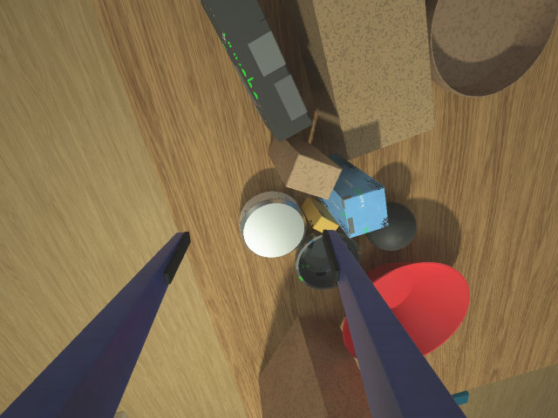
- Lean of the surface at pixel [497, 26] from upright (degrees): 90
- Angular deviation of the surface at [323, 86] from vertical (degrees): 0
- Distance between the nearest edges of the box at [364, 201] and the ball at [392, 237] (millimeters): 48
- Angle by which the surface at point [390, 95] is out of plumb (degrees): 90
